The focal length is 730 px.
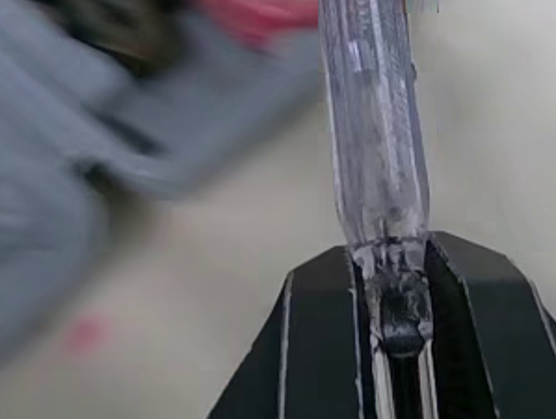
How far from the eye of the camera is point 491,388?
0.062m

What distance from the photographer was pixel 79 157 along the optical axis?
0.171 meters

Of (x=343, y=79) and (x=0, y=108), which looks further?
(x=0, y=108)

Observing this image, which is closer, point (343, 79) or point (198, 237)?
point (343, 79)

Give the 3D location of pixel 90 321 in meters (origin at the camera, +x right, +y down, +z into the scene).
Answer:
(-0.042, 0.025, 0.167)

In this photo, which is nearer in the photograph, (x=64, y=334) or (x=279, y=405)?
(x=279, y=405)

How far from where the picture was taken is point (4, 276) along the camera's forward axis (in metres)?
0.163

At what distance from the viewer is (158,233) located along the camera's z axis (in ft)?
0.587

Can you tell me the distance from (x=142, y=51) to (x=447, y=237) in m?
0.119

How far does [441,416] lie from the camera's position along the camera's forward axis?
3.07 inches

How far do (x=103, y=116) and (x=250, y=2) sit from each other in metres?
0.050

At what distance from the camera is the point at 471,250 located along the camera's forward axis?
87 mm

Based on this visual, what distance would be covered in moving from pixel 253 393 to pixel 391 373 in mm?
23

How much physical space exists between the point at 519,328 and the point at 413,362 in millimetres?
18

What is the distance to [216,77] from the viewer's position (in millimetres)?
190

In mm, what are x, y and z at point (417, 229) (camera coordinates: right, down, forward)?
(18, 3, 92)

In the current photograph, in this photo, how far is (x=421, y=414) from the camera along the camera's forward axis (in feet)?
0.266

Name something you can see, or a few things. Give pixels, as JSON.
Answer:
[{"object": "clear-handled screwdriver", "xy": [369, 94]}]
